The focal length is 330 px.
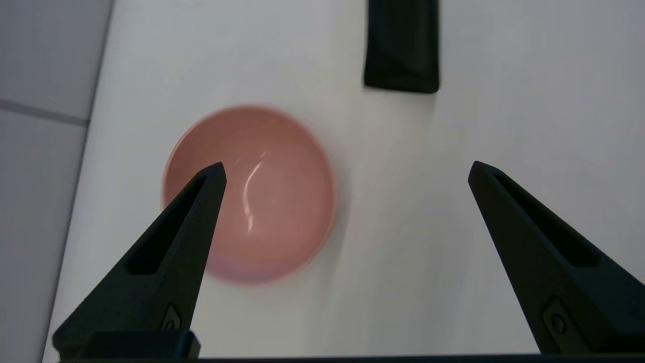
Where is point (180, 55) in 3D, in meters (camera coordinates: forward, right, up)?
(0.357, -0.163, 0.144)

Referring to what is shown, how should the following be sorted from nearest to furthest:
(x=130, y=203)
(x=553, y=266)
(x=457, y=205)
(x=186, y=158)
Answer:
(x=553, y=266) → (x=186, y=158) → (x=457, y=205) → (x=130, y=203)

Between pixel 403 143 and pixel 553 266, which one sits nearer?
pixel 553 266

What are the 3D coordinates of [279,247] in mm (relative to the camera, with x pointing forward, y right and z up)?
(317, -47, -60)

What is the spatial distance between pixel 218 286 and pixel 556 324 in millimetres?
332

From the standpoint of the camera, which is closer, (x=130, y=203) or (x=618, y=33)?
(x=618, y=33)

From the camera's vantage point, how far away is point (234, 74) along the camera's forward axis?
13.72 inches

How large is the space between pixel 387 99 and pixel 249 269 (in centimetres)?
21.3

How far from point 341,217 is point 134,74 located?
0.929 feet

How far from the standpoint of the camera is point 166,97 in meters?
0.36

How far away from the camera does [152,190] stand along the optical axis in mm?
361

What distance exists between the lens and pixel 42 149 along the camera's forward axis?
32.8 centimetres

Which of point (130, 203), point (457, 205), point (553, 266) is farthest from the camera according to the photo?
point (130, 203)

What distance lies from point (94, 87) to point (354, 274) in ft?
1.17

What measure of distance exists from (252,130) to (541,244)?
0.27m

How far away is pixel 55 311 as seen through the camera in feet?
1.23

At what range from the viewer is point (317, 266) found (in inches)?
13.21

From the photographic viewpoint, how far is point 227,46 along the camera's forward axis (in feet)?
1.15

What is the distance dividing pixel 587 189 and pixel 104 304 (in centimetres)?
37.3

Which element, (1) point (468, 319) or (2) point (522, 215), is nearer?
(2) point (522, 215)

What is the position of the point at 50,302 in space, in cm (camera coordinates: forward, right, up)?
(37.1, -31.9, -13.5)

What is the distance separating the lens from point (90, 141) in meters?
0.37

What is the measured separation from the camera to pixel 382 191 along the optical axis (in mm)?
327
